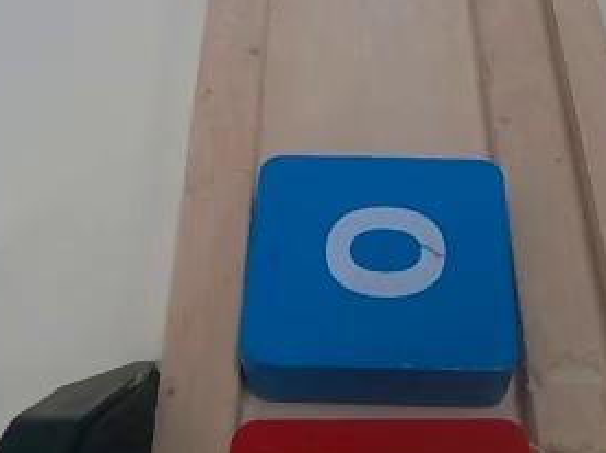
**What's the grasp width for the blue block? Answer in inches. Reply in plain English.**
Around 1.2 inches across.

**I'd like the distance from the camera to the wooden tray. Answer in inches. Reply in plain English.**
Approximately 5.5 inches.

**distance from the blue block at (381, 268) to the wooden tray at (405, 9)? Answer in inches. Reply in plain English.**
Best guess: 2.3 inches.

